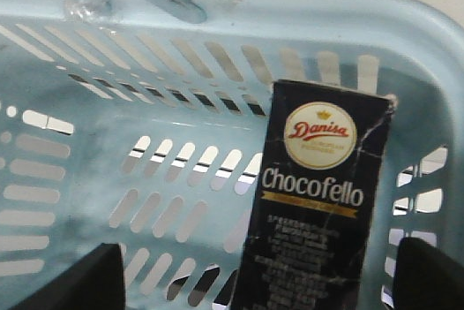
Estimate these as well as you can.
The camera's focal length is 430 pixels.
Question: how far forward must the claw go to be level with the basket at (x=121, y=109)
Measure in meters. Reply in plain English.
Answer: Along the tool axis, the basket at (x=121, y=109) sits beyond the tool tip by 0.222 meters.

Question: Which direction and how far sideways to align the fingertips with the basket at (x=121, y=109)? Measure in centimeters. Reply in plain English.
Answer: The arm's lateral step to align the jaws with the basket at (x=121, y=109) is 10.0 centimeters to the left.

